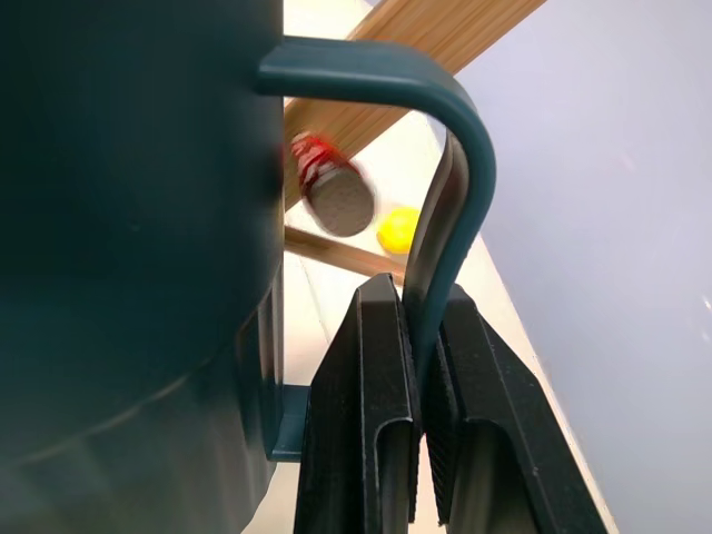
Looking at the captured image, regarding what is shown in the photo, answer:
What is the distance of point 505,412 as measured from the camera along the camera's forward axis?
0.06m

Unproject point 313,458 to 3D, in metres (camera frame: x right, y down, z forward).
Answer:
(-0.005, 0.025, 0.057)

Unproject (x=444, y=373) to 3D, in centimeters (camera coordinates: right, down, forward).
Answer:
(1.4, 1.6, 6.5)

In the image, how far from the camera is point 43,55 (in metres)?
0.04

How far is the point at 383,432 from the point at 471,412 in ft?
0.04

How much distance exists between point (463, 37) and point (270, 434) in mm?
110

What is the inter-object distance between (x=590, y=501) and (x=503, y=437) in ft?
0.04

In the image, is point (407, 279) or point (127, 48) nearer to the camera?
point (127, 48)

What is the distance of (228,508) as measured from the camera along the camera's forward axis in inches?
3.63

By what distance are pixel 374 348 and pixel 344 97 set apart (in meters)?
0.04

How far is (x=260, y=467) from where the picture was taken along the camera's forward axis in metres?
0.10

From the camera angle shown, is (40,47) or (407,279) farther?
(407,279)

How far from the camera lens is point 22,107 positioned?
0.04 m

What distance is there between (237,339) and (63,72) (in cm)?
4.1

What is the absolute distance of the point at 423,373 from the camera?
2.83 inches

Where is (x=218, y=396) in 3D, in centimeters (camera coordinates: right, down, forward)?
(-2.1, 2.1, 7.1)

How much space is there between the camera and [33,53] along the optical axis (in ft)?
0.14

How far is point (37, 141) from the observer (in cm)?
4.4

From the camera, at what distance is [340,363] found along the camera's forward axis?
0.07 m

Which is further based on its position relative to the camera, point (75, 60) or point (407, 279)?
point (407, 279)
